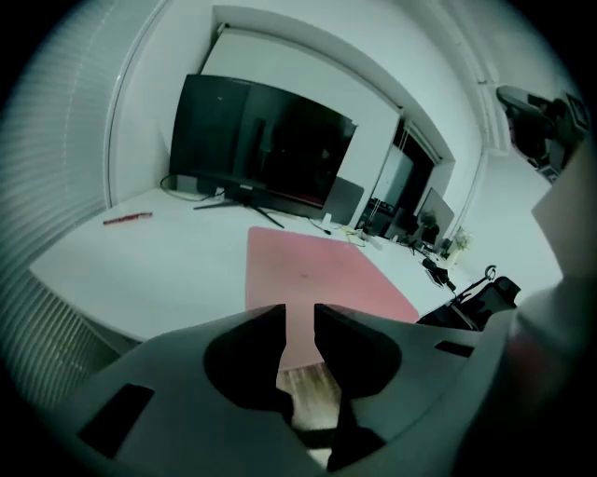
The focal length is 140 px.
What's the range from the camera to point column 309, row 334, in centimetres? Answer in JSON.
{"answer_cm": 19.6}
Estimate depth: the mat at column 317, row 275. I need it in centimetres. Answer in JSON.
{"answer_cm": 34.1}
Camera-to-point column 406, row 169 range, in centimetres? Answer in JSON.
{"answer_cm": 117.8}
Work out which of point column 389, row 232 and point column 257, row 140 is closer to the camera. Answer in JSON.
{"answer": "point column 257, row 140"}
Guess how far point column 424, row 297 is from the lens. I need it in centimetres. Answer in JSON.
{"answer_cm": 41.1}
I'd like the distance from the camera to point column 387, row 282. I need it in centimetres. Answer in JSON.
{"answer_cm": 41.6}
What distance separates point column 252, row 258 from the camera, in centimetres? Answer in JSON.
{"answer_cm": 31.9}
